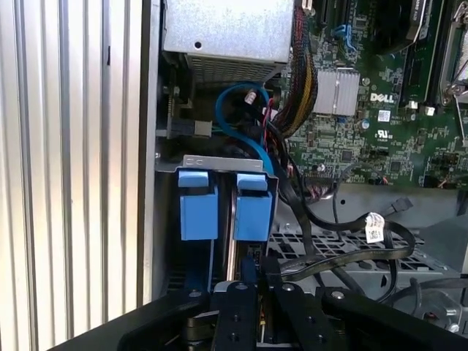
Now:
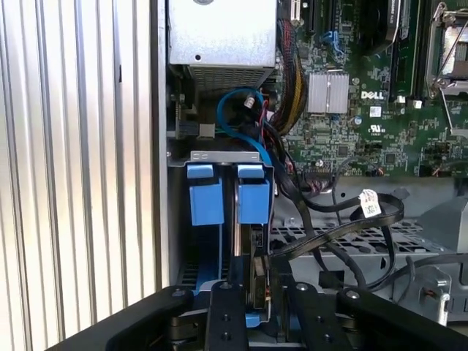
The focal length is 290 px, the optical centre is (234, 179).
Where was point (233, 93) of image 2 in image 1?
[234, 88]
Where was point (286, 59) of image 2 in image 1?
[296, 53]
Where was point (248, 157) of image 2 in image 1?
[250, 165]
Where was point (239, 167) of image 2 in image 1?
[239, 176]
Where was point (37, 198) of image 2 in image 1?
[10, 189]
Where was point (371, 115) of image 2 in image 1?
[379, 119]
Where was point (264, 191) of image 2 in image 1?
[265, 205]
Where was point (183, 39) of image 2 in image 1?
[181, 21]
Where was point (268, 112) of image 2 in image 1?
[272, 112]
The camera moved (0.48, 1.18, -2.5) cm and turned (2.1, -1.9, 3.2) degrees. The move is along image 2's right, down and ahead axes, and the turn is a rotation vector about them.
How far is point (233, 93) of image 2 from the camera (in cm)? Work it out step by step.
In image 1: (234, 88)
Lens distortion: small
Corrected for the turn = (234, 88) rotated by (-2.1, 1.9, -3.2) degrees = (239, 99)
Parallax in x = 239 - 233 = 6 px, too small to triangulate
Estimated depth ≈ 23.7 cm
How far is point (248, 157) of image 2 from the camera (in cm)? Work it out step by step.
In image 1: (250, 165)
Lens distortion: small
Corrected for the turn = (250, 165) rotated by (-2.1, 1.9, -3.2) degrees = (259, 174)
Parallax in y = 174 - 157 = 17 px
Pixels from centre = 174 - 179 = -5 px
Depth = (focal length × move down - pixels from centre × move ahead) / parallax = (290 × 1.18 - (-5) × (-2.5)) / 17 = (342.2 - 12.5) / 17 = 329.7 / 17 = 19.4 cm
